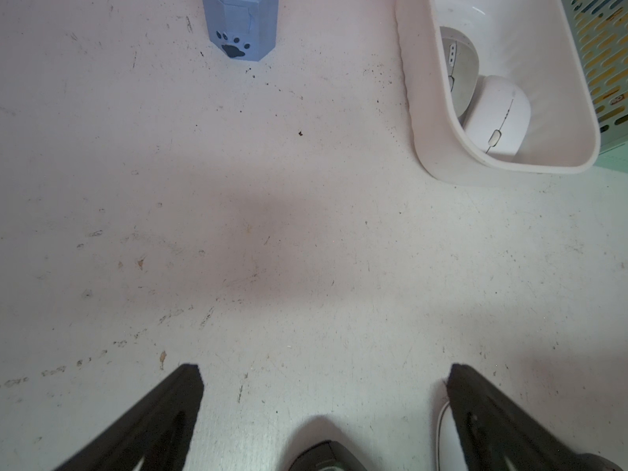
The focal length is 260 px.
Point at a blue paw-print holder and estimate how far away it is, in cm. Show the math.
Pixel: (240, 35)
Endpoints: (208, 30), (276, 30)
Span in pixels = 276 − 208 = 68 px
Physical span ≈ 5.7 cm
Distance = focal length × physical span ÷ span in pixels = 260 × 5.7 ÷ 68 = 21.8 cm
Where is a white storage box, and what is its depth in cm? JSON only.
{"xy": [434, 133], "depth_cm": 22.5}
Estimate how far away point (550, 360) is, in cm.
25.0
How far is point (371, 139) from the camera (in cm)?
25.6
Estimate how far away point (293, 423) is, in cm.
18.8
